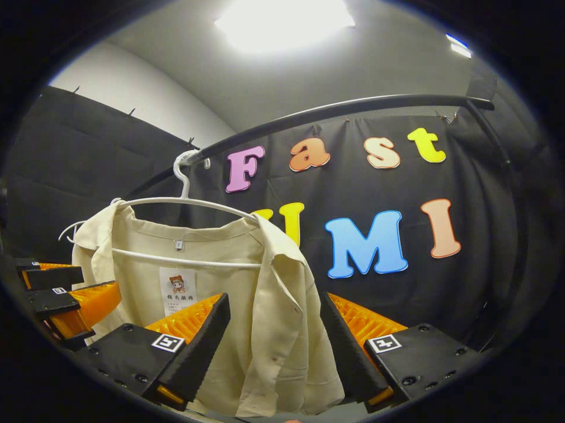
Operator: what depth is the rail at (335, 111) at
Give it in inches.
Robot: About 6.8 in.
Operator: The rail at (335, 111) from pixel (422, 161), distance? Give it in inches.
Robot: About 34.3 in.
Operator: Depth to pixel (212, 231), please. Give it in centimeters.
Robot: About 25.2 cm.
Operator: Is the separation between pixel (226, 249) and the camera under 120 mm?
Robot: No.
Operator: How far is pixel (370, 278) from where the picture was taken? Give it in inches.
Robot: About 26.1 in.
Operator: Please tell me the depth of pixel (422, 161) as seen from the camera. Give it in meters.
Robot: About 0.725 m.
